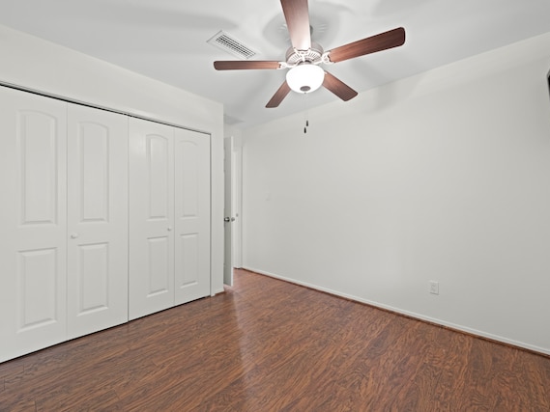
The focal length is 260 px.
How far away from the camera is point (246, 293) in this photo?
323 cm

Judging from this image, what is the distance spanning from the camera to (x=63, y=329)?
210 cm

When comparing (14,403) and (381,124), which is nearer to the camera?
(14,403)

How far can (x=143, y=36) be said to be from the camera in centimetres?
197

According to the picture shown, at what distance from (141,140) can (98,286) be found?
4.60ft

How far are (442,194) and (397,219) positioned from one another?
0.47 meters

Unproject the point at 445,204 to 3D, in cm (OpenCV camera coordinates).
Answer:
(157, -2, 236)

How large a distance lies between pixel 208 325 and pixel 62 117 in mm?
2162

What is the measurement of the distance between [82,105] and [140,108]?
47cm

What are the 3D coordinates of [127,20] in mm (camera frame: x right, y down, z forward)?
(-1024, -1287, 1803)

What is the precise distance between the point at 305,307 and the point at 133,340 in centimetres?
166

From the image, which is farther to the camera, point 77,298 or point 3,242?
point 77,298

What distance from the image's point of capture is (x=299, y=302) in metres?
2.97

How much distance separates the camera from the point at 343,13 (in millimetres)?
1707

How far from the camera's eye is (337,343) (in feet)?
6.95

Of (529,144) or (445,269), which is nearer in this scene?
(529,144)

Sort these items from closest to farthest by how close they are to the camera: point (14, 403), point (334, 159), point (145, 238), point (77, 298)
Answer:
point (14, 403) < point (77, 298) < point (145, 238) < point (334, 159)

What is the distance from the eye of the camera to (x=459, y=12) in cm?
170

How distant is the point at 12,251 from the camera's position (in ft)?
6.18

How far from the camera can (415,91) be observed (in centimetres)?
254

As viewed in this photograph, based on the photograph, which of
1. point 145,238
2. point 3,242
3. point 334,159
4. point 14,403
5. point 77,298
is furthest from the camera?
point 334,159

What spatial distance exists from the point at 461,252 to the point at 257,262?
2.78 meters

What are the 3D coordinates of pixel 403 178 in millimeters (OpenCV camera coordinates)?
(1316, -285, 2619)
